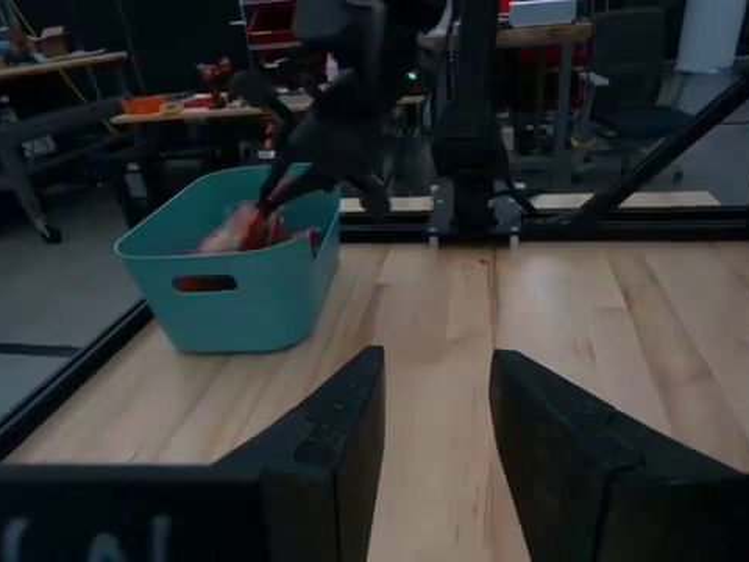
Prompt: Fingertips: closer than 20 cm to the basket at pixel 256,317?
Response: Nope.

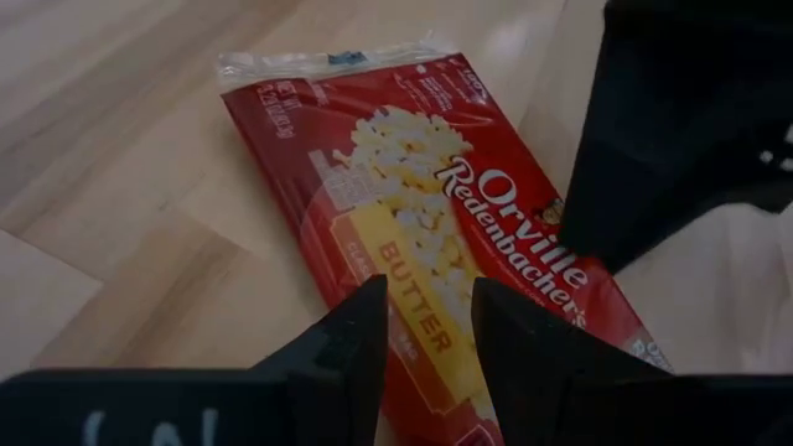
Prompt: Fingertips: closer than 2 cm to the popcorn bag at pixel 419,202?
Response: Nope.

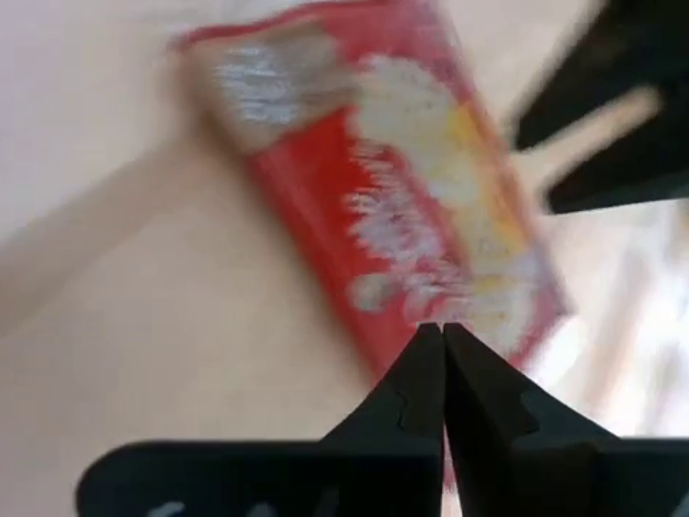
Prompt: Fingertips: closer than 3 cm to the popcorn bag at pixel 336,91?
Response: Nope.

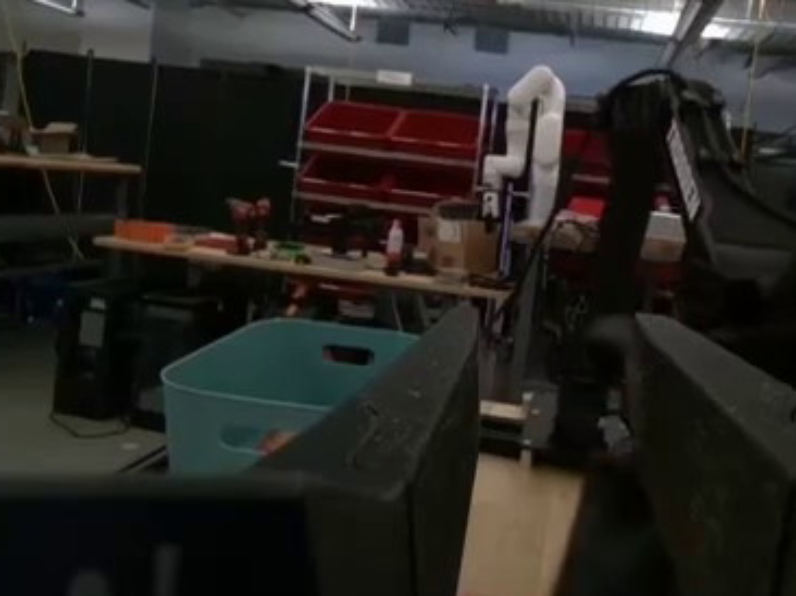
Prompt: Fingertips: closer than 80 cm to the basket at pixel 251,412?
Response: Yep.

